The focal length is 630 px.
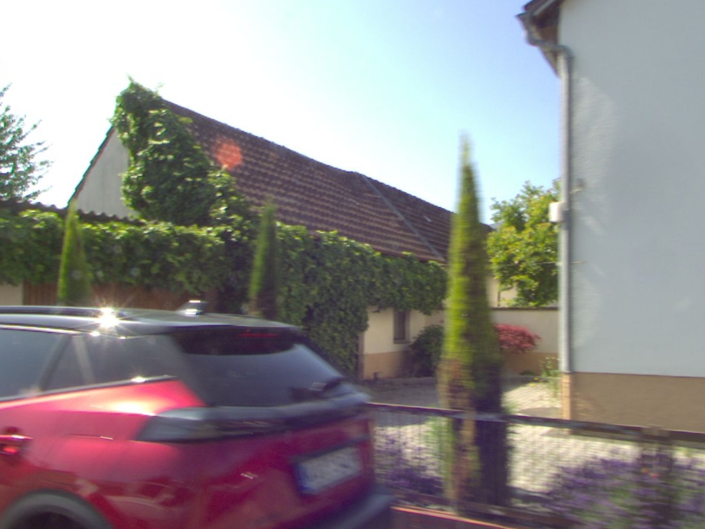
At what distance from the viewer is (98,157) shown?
12419 millimetres

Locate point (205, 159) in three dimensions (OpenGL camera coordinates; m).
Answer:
(-2.52, 1.72, -10.79)

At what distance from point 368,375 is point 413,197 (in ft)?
29.2

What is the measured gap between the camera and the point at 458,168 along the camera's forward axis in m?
4.04

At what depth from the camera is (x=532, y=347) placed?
14939mm

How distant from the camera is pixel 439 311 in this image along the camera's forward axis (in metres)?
17.1

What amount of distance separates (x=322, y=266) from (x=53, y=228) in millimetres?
4888

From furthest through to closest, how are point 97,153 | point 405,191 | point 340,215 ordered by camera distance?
point 405,191 > point 340,215 > point 97,153

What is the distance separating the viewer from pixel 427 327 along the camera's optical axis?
15.4 metres

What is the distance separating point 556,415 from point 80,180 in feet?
32.3

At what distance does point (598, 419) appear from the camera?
24.1 feet

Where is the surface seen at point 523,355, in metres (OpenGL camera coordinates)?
(4.32, -2.20, -15.68)

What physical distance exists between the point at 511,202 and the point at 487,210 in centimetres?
1366

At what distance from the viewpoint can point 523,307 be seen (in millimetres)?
15799

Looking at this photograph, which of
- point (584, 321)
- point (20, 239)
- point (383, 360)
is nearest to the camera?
point (20, 239)

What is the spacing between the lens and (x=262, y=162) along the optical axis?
13325 millimetres

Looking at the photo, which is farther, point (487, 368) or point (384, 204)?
point (384, 204)

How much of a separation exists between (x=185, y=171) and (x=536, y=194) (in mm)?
10860

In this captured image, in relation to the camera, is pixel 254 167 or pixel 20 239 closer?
pixel 20 239

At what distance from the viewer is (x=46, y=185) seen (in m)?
31.8

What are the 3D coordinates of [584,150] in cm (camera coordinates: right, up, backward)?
(281, 132, -770)

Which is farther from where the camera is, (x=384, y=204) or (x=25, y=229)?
(x=384, y=204)

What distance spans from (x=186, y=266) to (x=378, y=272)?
515 centimetres
